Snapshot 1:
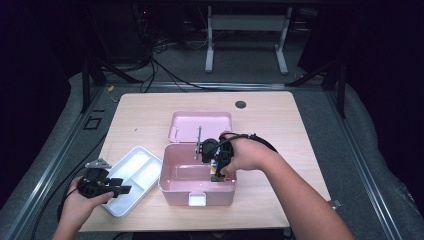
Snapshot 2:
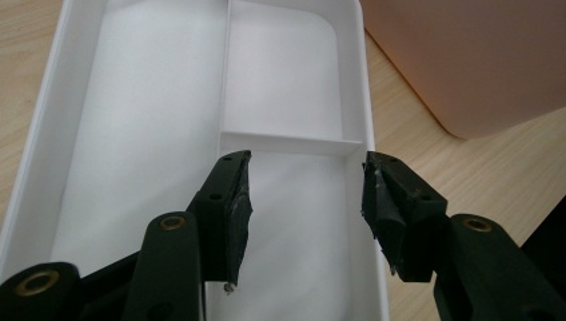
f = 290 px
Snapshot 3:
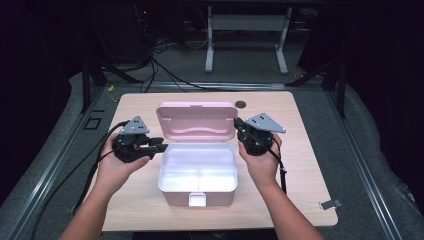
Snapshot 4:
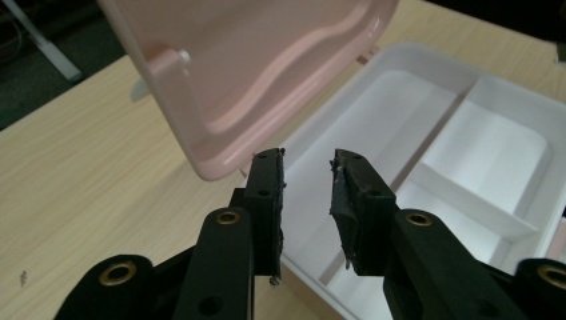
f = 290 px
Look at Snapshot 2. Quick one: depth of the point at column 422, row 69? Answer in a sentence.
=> The point at column 422, row 69 lies at roughly 0.185 m from the camera.
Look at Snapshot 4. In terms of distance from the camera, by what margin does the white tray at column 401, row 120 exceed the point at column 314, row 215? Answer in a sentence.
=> From the viewpoint, the white tray at column 401, row 120 is farther than the point at column 314, row 215 by approximately 0.039 m.
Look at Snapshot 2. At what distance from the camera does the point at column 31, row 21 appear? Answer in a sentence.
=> The point at column 31, row 21 has a depth from the camera of 0.163 m.
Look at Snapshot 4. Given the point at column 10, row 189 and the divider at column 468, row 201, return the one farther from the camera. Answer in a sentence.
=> Of the point at column 10, row 189 and the divider at column 468, row 201, the one farther from the camera is the point at column 10, row 189.
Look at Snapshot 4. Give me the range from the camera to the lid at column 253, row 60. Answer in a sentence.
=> Looking through the camera, the lid at column 253, row 60 is about 0.178 m away.
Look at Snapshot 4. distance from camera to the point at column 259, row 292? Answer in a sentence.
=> The distance between the lens and the point at column 259, row 292 is 0.273 m.
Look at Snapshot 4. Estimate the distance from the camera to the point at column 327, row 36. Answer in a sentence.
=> The point at column 327, row 36 is at a depth of 0.215 m.
